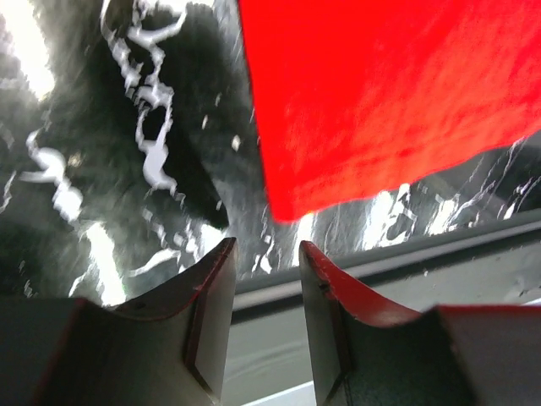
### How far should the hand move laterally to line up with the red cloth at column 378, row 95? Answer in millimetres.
I'd say 45 mm right.

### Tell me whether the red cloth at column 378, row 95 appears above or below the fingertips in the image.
In the image, the red cloth at column 378, row 95 is above the fingertips.

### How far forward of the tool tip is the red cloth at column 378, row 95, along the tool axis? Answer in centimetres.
The red cloth at column 378, row 95 is 4.0 cm ahead.

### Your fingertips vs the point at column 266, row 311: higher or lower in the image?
In the image, the fingertips appear higher than the point at column 266, row 311.

